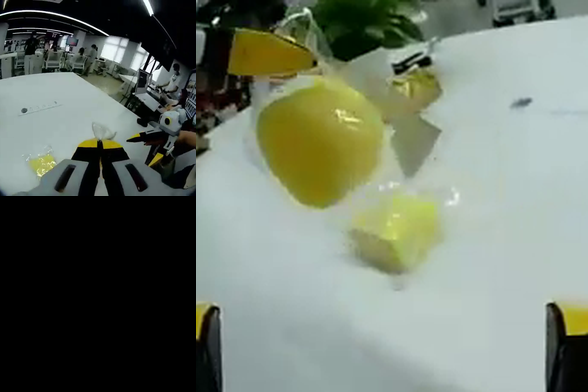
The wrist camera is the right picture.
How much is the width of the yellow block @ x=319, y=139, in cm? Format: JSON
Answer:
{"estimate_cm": 7.7}
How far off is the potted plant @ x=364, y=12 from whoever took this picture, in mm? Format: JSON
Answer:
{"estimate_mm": 829}
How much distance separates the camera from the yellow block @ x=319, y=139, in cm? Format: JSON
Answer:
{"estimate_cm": 20.9}
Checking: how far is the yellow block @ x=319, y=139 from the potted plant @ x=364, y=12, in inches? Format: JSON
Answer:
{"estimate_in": 27.6}
